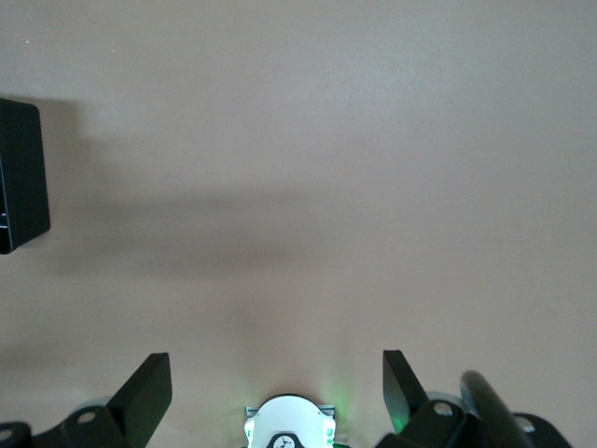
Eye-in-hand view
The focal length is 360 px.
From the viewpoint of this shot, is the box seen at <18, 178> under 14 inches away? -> Nope.
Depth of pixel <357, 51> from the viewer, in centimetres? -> 56.8 centimetres.
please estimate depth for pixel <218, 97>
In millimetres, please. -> 591 millimetres.
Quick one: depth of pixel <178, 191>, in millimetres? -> 633 millimetres.
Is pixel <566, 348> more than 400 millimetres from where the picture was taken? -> Yep.
